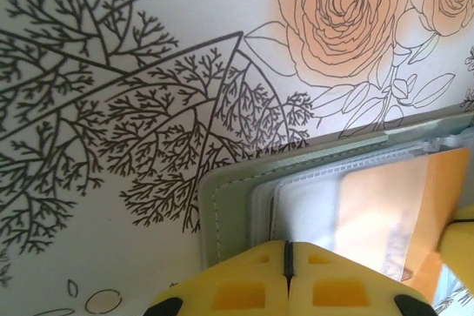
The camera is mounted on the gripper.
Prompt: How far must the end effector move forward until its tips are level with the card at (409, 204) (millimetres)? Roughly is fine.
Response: 25 mm in the pointing direction.

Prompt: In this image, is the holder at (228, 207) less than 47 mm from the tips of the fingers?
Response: yes

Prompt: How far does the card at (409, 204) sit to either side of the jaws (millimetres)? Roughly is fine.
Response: Just about 42 mm right.

